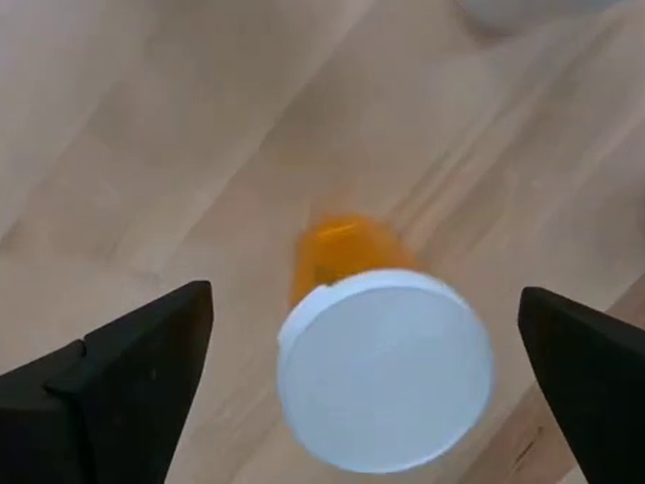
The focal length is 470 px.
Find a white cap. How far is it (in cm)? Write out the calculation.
Location: (383, 363)
Opposite edges: (281, 395), (490, 346)
Size in the image = sqrt((490 - 281)^2 + (395 - 346)^2) = 215 px
True size ≈ 4.3 cm
Depth = focal length * true size / size in the image = 470 * 4.3 / 215 = 9.4 cm
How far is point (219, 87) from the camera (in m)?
0.138
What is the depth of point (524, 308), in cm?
10.6
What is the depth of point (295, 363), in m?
0.090
